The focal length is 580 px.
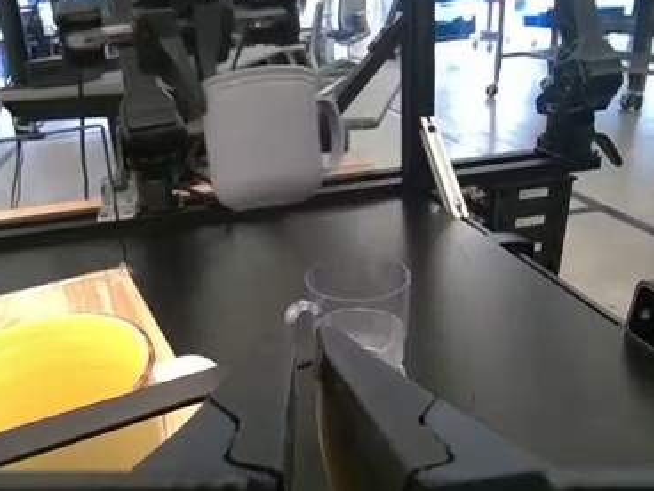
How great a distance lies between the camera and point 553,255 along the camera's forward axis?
3.075 ft

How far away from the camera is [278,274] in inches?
23.82

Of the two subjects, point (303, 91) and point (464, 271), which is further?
point (464, 271)

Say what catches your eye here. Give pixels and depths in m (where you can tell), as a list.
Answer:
- glass (356, 308)
- orange mug (34, 383): 0.231 m

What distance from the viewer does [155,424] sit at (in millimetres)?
133

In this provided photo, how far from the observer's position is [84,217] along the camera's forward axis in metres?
0.769

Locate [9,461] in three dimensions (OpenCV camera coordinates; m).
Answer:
(-0.069, 0.047, 0.117)

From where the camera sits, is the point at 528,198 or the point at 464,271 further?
the point at 528,198

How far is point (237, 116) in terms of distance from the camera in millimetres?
385

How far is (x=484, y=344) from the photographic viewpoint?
47.8 centimetres

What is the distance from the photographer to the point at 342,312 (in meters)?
0.381

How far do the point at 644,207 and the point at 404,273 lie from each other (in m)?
3.284

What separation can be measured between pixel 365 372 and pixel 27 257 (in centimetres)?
69.6

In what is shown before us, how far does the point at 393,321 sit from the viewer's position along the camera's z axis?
0.399 m

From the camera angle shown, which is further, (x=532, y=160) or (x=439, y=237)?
(x=532, y=160)

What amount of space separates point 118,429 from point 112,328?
110mm

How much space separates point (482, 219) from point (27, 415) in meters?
0.758

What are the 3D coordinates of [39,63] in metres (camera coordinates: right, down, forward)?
(-0.608, -0.387, 1.153)
